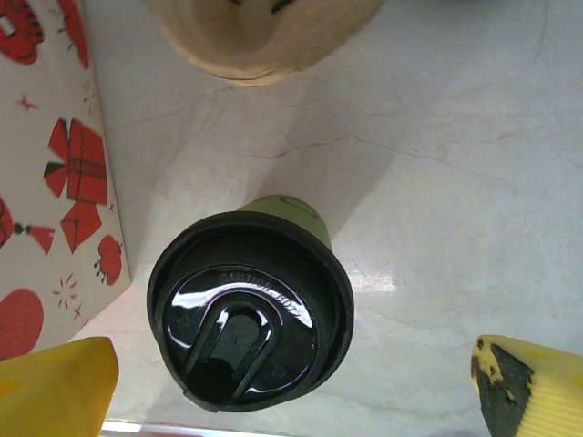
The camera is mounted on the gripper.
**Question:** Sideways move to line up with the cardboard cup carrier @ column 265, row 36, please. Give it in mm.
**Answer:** 12 mm left

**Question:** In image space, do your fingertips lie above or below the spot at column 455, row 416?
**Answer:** Above

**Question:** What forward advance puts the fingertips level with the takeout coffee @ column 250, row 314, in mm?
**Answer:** Approx. 38 mm

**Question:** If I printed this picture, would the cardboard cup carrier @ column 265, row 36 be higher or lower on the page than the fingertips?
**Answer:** Higher

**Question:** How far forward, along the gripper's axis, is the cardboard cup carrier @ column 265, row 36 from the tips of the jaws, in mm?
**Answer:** Approx. 109 mm

